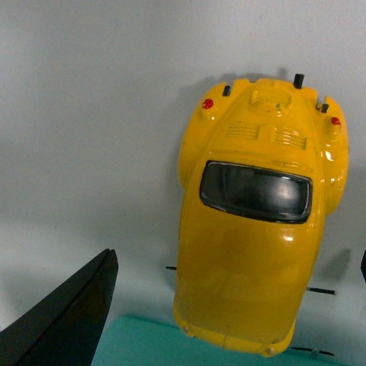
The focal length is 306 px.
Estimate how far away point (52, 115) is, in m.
0.116
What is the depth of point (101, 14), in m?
0.095
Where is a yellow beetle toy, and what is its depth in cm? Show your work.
Position in the image: (256, 228)
Opposite edges: (183, 200), (323, 228)
Size in pixels = sqrt((323 - 183)**2 + (228 - 200)**2) = 143 px
True size ~ 3.7 cm
Distance from the camera = focal length * true size / size in pixels = 306 * 3.7 / 143 = 7.9 cm
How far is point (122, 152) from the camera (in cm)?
11.6
